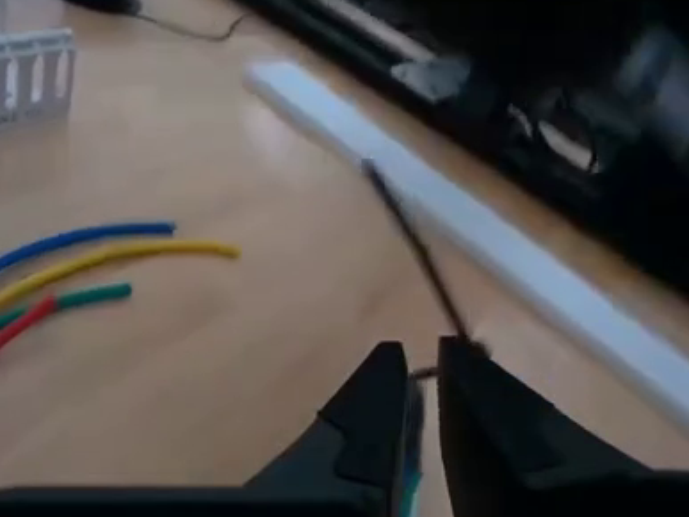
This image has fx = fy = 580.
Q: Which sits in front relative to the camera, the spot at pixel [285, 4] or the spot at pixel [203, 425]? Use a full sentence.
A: Checking the spot at pixel [285, 4] against the spot at pixel [203, 425], the one with less depth is the spot at pixel [203, 425].
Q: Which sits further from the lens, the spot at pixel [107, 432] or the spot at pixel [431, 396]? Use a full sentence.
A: In this photo, of the spot at pixel [431, 396] and the spot at pixel [107, 432], the more distant one is the spot at pixel [431, 396].
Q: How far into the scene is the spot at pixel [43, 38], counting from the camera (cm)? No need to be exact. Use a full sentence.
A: The camera depth at the spot at pixel [43, 38] is 28 centimeters.
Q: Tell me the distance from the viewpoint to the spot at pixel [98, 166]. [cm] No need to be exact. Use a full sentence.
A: Measured from the camera, the spot at pixel [98, 166] is 30 centimeters away.
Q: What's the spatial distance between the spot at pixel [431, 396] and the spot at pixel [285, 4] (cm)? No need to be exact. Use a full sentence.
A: The segment joining the spot at pixel [431, 396] and the spot at pixel [285, 4] has a length of 42 centimeters.
